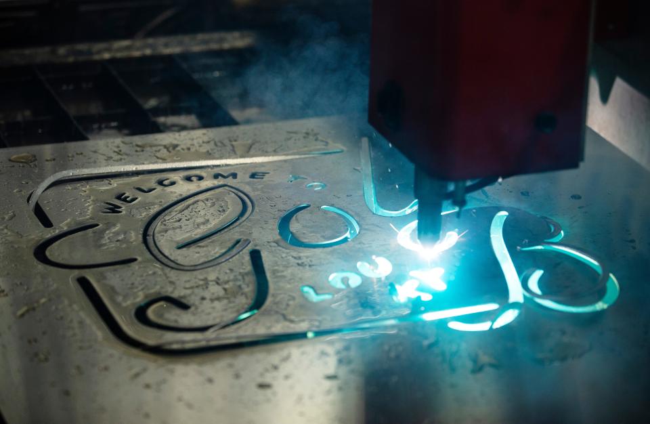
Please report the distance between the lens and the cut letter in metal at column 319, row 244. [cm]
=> Estimated at 97.2 cm.
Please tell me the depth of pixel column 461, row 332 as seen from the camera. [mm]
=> Roughly 868 mm from the viewpoint.
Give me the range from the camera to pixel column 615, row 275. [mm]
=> It's 934 mm away.
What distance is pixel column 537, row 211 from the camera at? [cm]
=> About 102.5 cm.
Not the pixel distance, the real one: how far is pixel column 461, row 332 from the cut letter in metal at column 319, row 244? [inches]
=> The distance is about 6.4 in.
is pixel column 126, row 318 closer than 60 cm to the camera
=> nope
